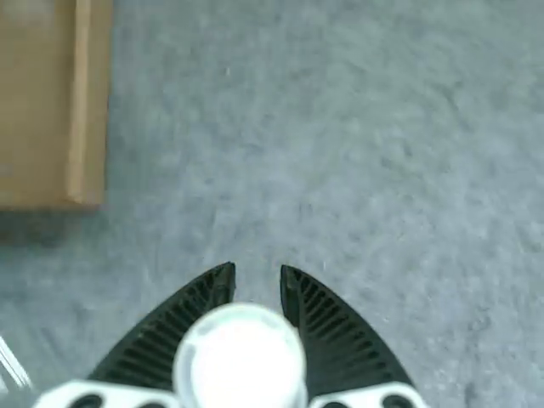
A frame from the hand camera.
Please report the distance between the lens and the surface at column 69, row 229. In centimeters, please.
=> 21.1 cm
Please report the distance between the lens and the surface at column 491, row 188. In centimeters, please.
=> 24.7 cm
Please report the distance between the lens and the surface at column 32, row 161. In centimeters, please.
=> 21.1 cm
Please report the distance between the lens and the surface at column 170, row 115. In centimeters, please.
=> 22.6 cm
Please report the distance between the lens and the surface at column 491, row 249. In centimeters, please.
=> 24.3 cm
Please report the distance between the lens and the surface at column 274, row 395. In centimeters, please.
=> 8.0 cm
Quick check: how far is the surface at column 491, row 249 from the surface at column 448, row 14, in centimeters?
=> 15.9 cm
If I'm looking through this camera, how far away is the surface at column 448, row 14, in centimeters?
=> 25.9 cm
